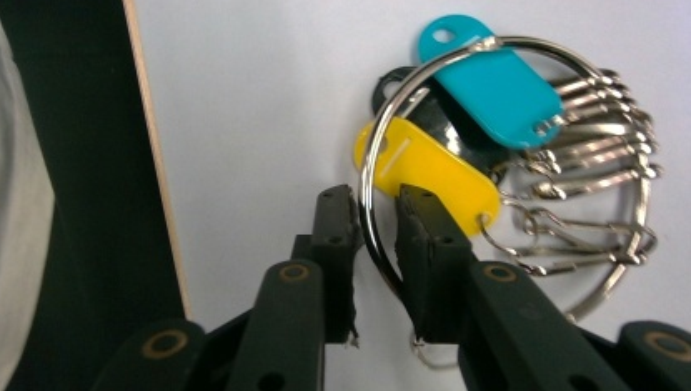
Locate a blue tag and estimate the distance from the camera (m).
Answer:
(492, 77), 0.100 m

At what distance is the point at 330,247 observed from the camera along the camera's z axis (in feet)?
0.235

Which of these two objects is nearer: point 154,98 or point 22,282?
point 154,98

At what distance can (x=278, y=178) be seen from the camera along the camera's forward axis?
0.116m

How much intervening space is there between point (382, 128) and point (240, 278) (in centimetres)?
6.9

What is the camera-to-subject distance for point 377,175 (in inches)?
4.33

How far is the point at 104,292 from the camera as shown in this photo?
218mm

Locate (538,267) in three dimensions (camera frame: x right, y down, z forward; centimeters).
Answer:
(6.0, 2.2, 11.2)

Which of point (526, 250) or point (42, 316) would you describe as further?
point (42, 316)

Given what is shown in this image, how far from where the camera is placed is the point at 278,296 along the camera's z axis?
0.201ft

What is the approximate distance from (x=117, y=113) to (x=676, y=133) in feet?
0.789

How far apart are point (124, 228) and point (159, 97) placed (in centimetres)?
12.4

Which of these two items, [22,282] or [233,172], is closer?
[233,172]

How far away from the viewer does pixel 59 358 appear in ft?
0.741

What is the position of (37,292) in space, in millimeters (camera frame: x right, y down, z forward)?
(-184, 58, 214)

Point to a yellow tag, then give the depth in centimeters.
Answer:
[433, 173], 10.7 centimeters

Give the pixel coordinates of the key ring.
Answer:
[500, 173]

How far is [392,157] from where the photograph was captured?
0.356 feet

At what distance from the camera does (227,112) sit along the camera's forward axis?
0.377 ft
